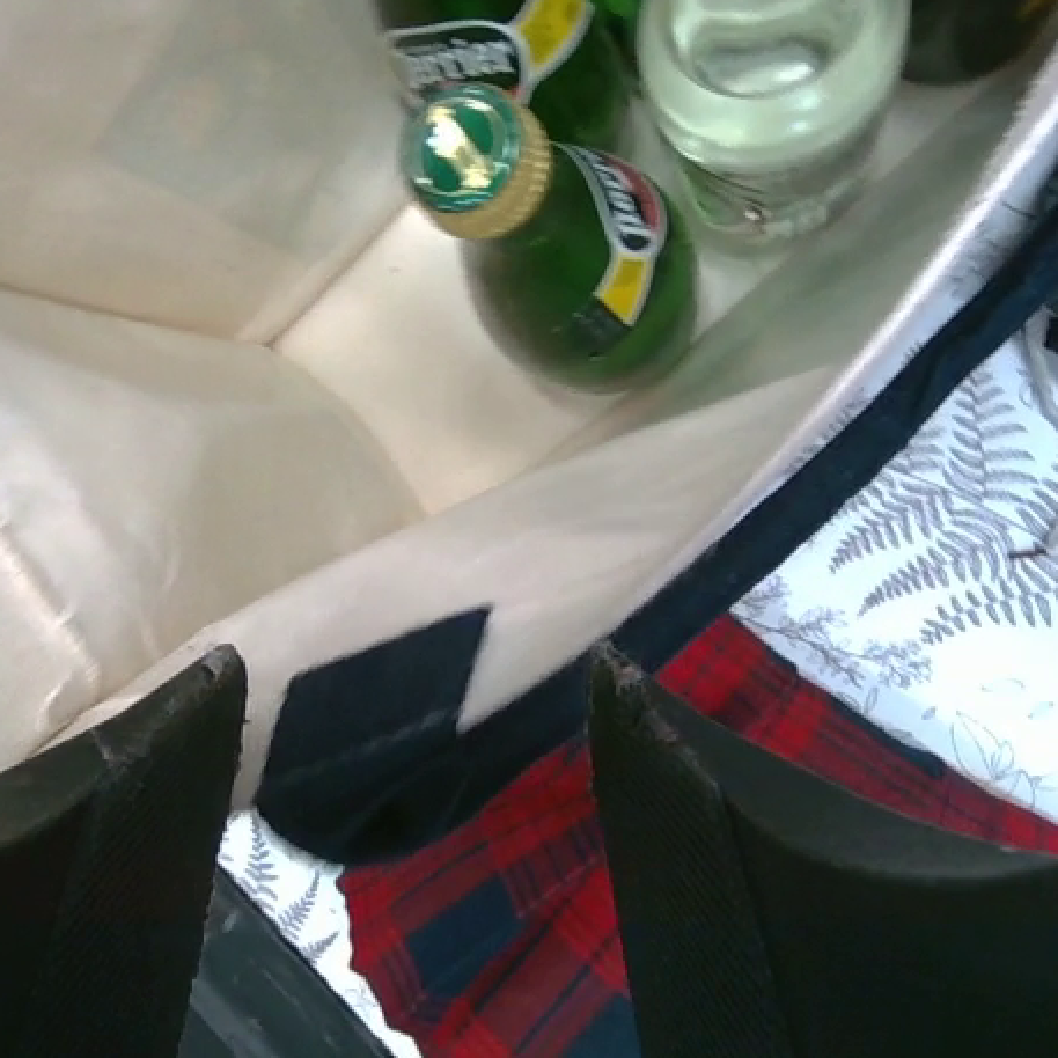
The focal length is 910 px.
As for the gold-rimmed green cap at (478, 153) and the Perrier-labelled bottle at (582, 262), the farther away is the Perrier-labelled bottle.
